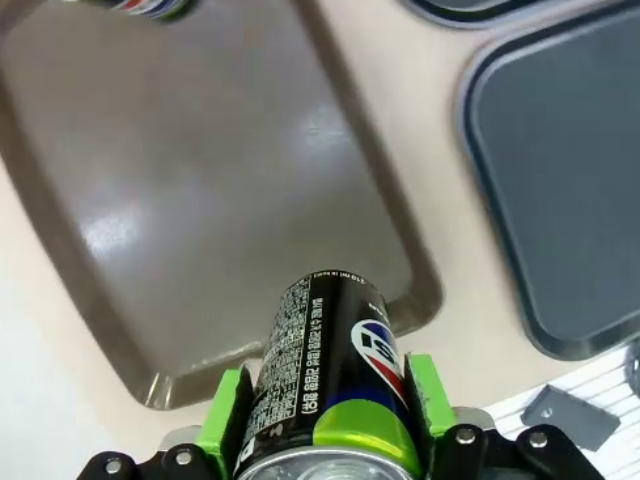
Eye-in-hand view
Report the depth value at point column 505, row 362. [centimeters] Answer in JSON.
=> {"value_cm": 37.1}
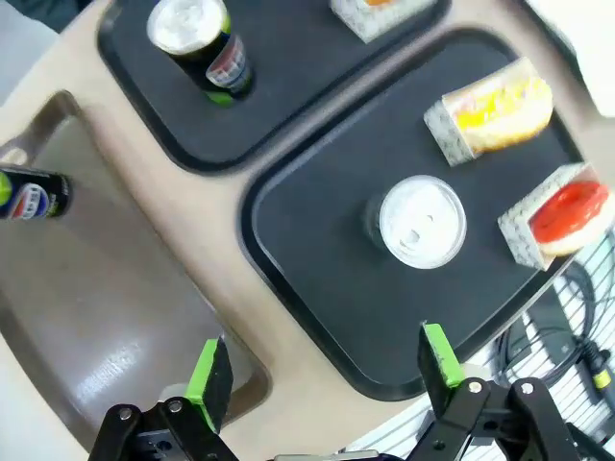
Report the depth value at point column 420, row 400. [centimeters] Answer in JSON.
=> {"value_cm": 49.1}
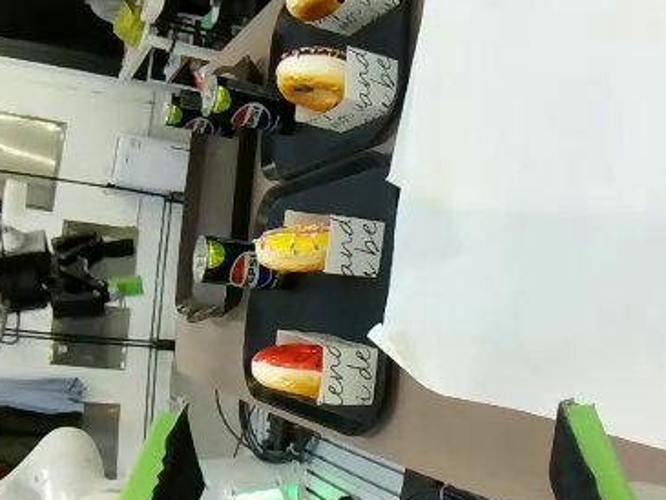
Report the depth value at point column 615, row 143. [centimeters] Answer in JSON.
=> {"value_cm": 34.8}
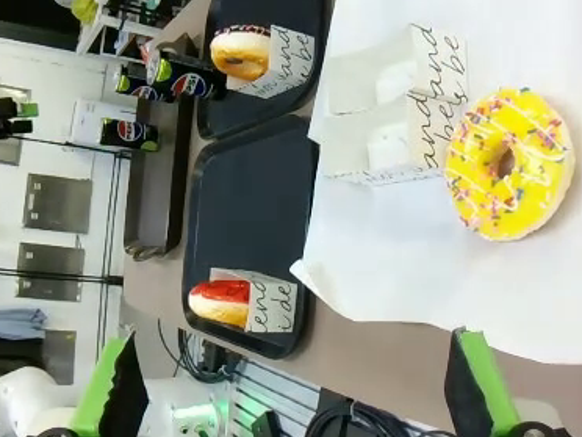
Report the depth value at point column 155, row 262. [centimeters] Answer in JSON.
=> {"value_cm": 94.1}
